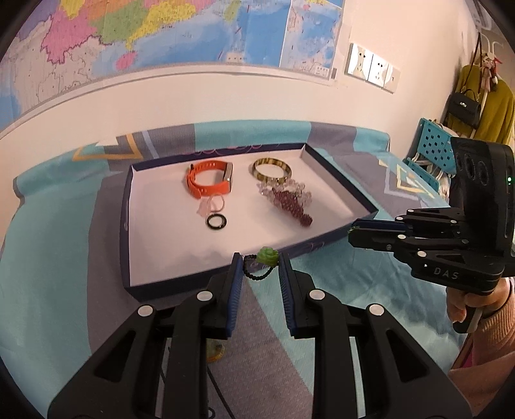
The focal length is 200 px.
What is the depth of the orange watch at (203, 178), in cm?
25.1
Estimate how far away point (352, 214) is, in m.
0.264
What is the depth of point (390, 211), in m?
0.283
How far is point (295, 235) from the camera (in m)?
0.222
